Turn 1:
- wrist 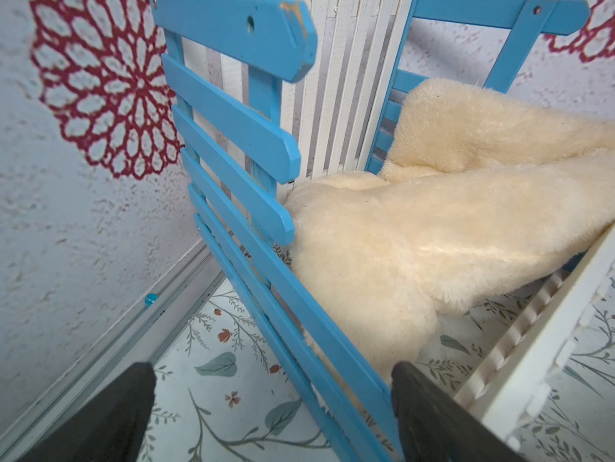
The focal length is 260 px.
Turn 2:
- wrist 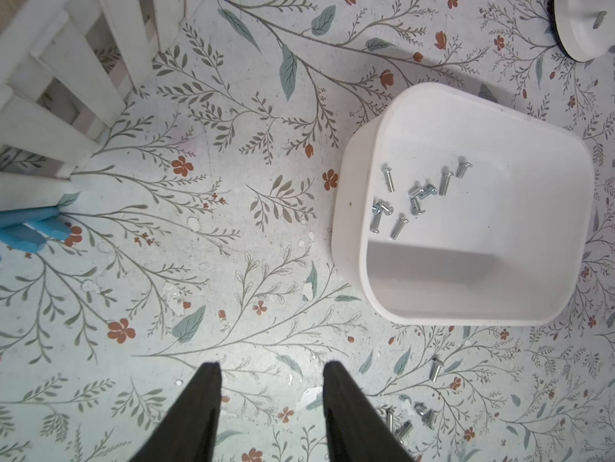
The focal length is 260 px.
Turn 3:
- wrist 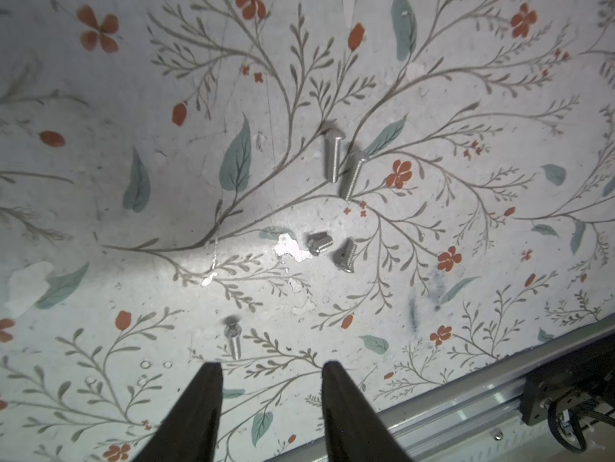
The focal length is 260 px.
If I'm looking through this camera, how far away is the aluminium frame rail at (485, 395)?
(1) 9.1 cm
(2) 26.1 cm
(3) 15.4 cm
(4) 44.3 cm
(2) 26.1 cm
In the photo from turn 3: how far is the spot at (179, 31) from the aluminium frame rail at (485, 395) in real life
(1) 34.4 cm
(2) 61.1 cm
(1) 34.4 cm
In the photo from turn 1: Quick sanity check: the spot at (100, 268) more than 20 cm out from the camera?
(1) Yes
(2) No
(1) Yes
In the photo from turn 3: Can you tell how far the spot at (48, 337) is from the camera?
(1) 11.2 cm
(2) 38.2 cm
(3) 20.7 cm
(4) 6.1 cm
(1) 11.2 cm
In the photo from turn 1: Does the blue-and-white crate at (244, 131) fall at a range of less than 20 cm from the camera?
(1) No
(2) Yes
(2) Yes
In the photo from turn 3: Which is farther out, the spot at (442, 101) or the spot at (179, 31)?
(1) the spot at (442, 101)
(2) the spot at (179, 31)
(1) the spot at (442, 101)
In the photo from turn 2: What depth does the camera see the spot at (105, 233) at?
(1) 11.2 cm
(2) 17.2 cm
(2) 17.2 cm
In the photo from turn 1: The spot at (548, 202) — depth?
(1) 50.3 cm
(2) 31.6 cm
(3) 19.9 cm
(3) 19.9 cm
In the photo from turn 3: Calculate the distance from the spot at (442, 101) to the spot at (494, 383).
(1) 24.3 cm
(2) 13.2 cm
(1) 24.3 cm
